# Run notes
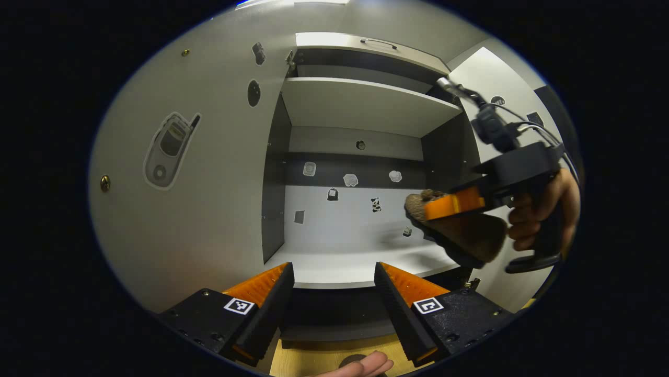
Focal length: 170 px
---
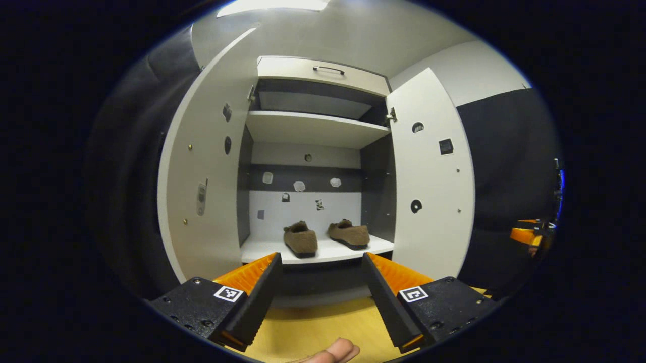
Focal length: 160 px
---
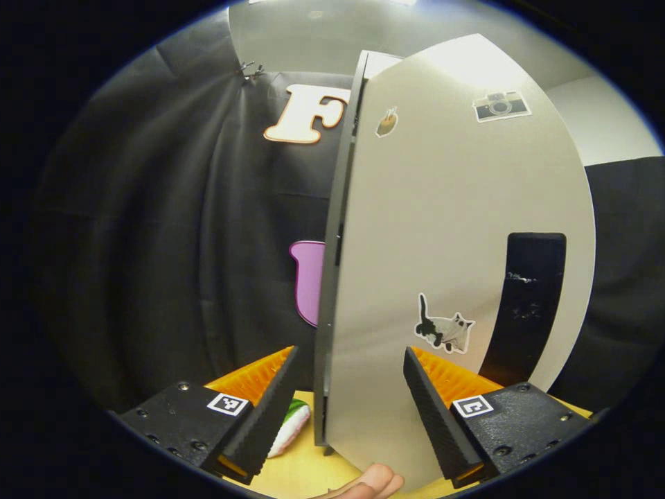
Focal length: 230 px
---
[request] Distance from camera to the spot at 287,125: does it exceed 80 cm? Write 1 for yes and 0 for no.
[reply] 0
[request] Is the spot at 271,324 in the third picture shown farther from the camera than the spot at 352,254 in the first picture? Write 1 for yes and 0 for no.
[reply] 1
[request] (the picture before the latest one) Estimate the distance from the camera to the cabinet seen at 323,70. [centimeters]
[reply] 44.8 cm
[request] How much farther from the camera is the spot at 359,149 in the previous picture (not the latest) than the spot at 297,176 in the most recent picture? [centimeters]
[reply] 11.8 cm
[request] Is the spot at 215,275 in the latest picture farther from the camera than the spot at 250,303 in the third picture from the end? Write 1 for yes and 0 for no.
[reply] 1
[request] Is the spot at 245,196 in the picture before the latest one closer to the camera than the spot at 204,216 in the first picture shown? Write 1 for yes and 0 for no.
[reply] 0
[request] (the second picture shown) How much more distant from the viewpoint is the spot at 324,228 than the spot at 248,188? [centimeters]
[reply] 8.9 cm
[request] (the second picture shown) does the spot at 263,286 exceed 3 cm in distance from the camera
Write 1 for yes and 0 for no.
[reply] 1
